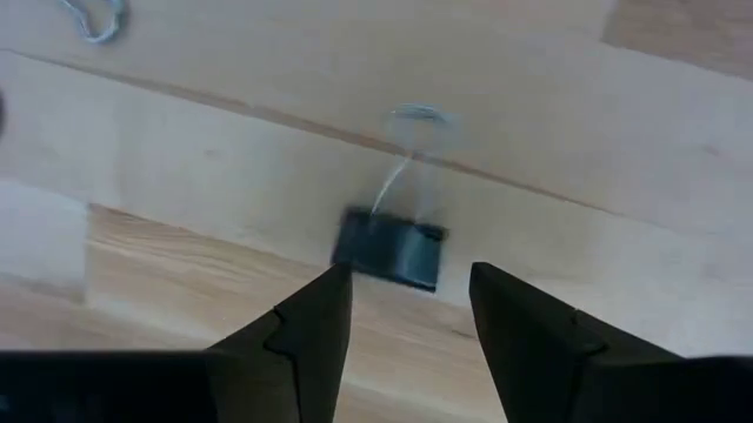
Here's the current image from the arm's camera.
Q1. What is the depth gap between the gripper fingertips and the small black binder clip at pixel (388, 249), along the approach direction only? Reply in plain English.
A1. In the gripper's forward direction, the gap from the tips to the small black binder clip at pixel (388, 249) measures 0.011 m.

